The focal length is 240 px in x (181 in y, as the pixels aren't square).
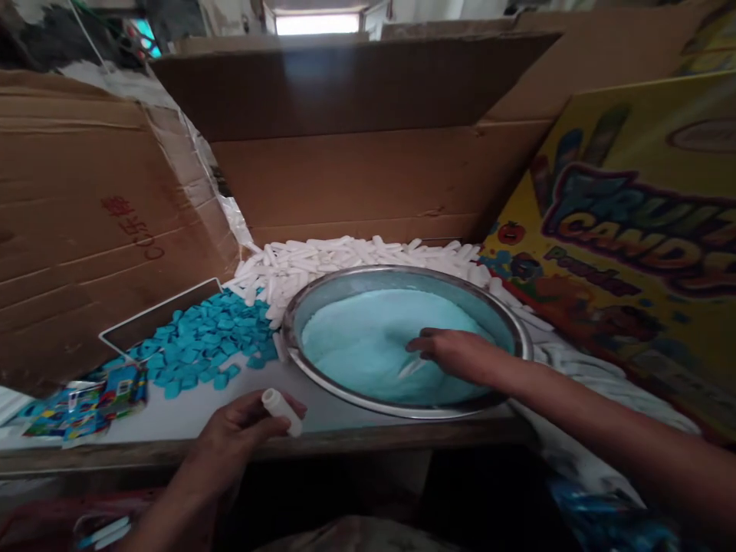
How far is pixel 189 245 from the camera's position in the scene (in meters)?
0.412

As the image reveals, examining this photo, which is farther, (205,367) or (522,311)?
(522,311)

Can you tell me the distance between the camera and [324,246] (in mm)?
627

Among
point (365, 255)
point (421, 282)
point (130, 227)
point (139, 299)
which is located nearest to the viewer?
point (130, 227)

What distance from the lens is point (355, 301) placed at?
20.75 inches

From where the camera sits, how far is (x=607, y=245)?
452 millimetres

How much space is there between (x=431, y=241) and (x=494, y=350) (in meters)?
0.505

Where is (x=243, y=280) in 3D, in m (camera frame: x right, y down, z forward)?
(-0.299, 0.014, 0.537)

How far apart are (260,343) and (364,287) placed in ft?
0.978

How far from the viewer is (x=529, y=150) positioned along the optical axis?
1.845 feet

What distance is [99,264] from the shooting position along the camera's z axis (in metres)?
0.288

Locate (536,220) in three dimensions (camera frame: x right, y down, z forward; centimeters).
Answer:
(32.7, -14.7, 55.9)

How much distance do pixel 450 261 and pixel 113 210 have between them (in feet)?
2.324

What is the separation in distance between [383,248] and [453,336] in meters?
0.409

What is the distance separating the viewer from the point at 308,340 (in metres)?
0.407

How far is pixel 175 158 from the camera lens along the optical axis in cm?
37.4

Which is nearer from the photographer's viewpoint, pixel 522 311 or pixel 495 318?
pixel 495 318

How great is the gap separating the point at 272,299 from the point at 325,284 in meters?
0.124

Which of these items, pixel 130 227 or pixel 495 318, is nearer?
pixel 130 227

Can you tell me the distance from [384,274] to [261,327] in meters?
0.302

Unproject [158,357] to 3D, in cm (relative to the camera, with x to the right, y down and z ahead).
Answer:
(-38.5, 20.1, 37.7)

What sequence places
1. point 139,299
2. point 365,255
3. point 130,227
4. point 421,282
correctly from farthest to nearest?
point 365,255
point 421,282
point 139,299
point 130,227

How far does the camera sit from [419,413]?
0.288 meters
